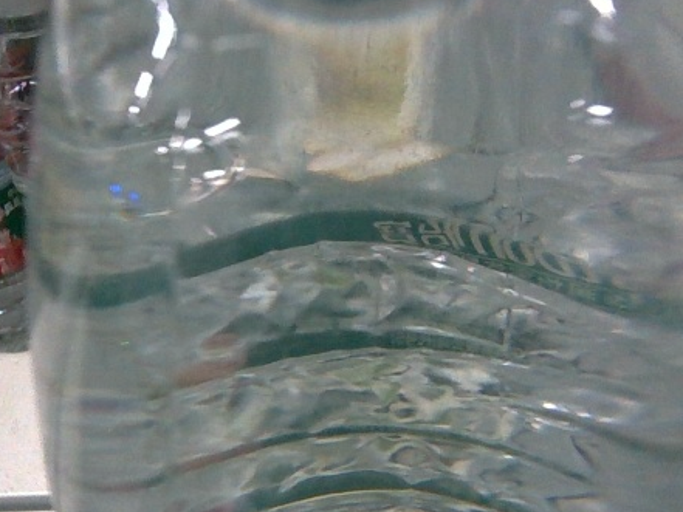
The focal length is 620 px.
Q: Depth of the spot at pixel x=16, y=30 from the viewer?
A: 0.324 meters
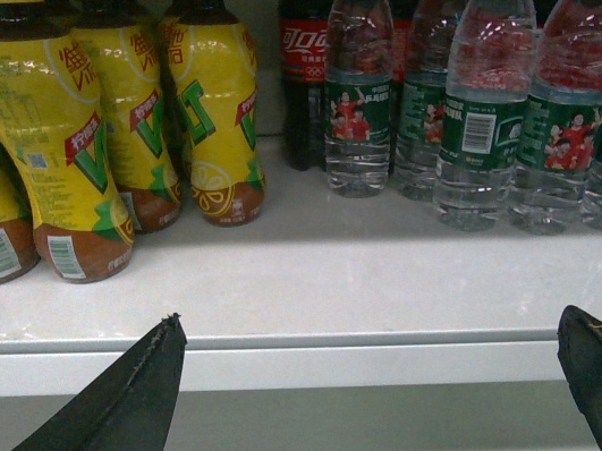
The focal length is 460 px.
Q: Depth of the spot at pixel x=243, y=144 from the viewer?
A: 0.382 meters
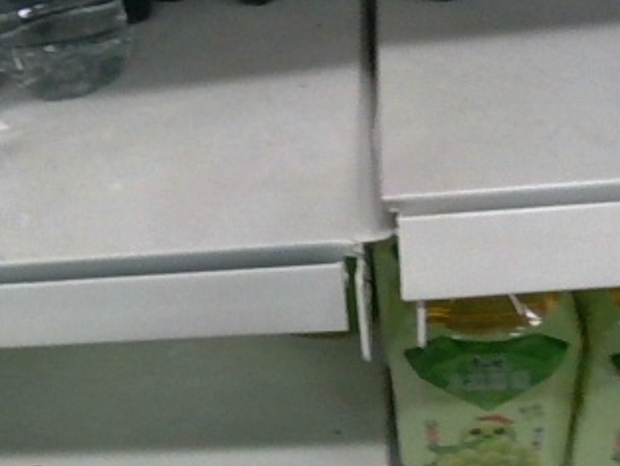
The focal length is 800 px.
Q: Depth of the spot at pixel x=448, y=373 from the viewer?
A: 0.384 meters
